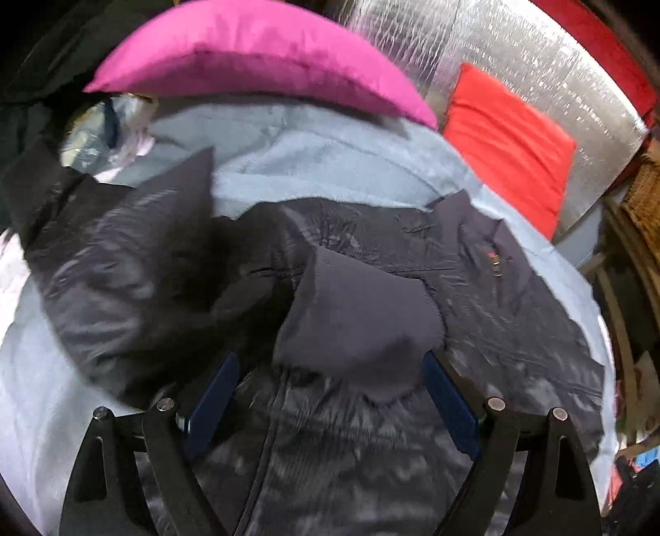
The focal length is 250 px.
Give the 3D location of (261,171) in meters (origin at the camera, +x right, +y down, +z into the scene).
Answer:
(-0.075, -0.125, 0.256)

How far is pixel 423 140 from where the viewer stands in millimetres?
308

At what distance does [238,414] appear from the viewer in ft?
0.403

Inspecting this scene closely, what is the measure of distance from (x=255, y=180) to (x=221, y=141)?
88mm

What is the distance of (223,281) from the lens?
0.476 feet

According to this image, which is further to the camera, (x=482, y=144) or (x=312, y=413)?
(x=482, y=144)

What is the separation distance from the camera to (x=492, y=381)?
0.170 m

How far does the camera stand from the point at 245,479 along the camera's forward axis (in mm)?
103

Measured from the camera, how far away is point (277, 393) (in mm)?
136

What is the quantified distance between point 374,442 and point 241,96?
14.93 inches

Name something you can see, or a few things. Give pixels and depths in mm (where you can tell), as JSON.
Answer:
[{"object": "dark navy quilted jacket", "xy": [351, 297]}, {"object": "silver foil sheet", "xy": [536, 54]}, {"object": "red cushion", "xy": [507, 140], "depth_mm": 407}, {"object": "pale blue-grey blanket", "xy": [314, 157], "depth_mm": 263}, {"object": "magenta pillow", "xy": [256, 54]}]

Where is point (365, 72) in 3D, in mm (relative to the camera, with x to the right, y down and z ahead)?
(38, -218, 193)

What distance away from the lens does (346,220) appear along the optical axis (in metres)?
0.231

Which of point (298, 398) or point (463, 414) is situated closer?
point (463, 414)

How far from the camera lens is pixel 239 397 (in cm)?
12.8

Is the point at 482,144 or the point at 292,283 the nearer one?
the point at 292,283

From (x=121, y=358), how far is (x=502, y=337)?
0.286m

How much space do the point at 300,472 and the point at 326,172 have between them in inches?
10.92
